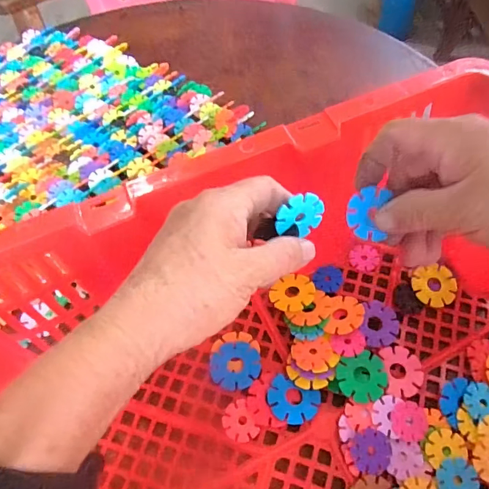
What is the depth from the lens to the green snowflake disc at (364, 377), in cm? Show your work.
Edges: (365, 350), (364, 403)
Actual size across the line of sight: about 4.5 cm
Apparent size = sqrt((365 - 364)^2 + (403 - 350)^2) = 53 px
Focal length: about 420 px
Depth = focal length * actual size / apparent size = 420 * 4.5 / 53 = 35.7 cm
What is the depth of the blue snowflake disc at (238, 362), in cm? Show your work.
Edges: (209, 365), (261, 365)
Actual size across the line of sight: about 4.5 cm
Apparent size = 261 - 209 = 52 px
Depth = focal length * actual size / apparent size = 420 * 4.5 / 52 = 36.3 cm
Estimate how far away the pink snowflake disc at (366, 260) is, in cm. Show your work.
Edges: (348, 258), (381, 258)
Actual size across the line of sight: about 3.4 cm
Apparent size = 381 - 348 = 33 px
Depth = focal length * actual size / apparent size = 420 * 3.4 / 33 = 43.3 cm
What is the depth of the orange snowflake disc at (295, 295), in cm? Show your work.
Edges: (268, 293), (315, 293)
Actual size across the line of sight: about 4.6 cm
Apparent size = 315 - 268 = 47 px
Depth = focal length * actual size / apparent size = 420 * 4.6 / 47 = 41.1 cm
